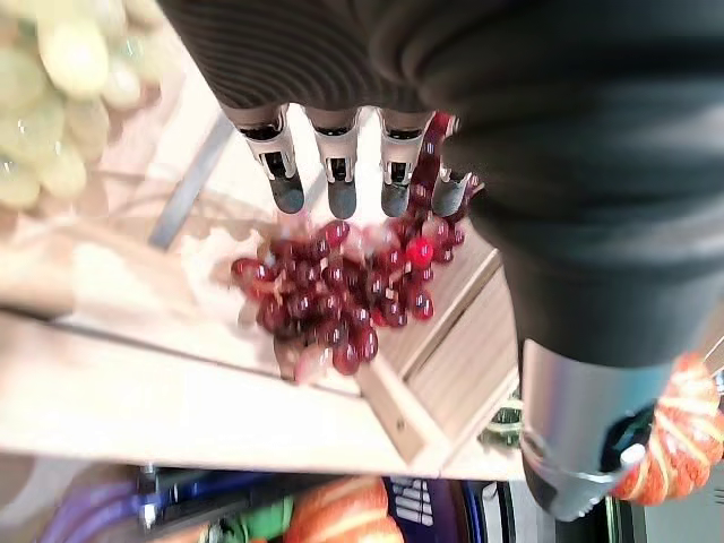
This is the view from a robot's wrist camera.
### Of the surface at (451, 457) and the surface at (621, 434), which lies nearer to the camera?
The nearer one is the surface at (621, 434).

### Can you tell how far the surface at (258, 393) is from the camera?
Roughly 20.3 centimetres from the viewpoint.

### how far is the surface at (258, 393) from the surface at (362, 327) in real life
approx 8.2 centimetres

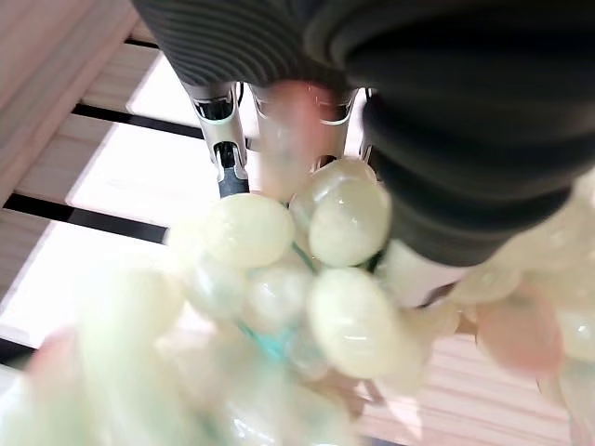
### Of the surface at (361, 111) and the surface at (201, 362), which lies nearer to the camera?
The nearer one is the surface at (361, 111).

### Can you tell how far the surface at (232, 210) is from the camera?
Roughly 10.0 centimetres from the viewpoint.

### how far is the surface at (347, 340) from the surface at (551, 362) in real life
approx 9.0 centimetres

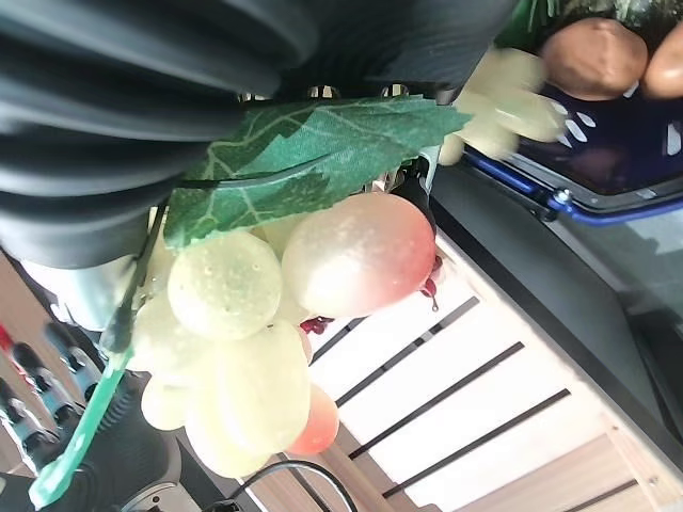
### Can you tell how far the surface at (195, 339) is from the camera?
Roughly 8.4 centimetres from the viewpoint.

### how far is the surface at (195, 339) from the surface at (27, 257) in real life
approx 3.7 centimetres

